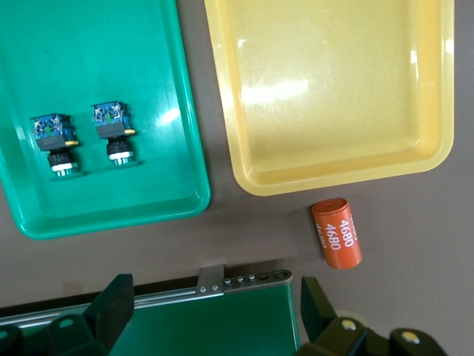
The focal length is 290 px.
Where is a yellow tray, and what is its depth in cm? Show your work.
Location: (336, 87)
Endpoints: (221, 97), (452, 97)
Apparent size = 452 - 221 = 231 px
Actual size ≈ 26.6 cm
Depth = focal length · actual size / apparent size = 290 · 26.6 / 231 = 33.4 cm
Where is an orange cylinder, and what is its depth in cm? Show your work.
Location: (331, 213)
Endpoints: (328, 200), (347, 268)
Apparent size = √((347 - 328)² + (268 - 200)²) = 71 px
Actual size ≈ 8.8 cm
Depth = focal length · actual size / apparent size = 290 · 8.8 / 71 = 35.9 cm
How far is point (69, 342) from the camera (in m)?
0.096
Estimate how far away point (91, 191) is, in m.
0.377
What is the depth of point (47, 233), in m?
0.364
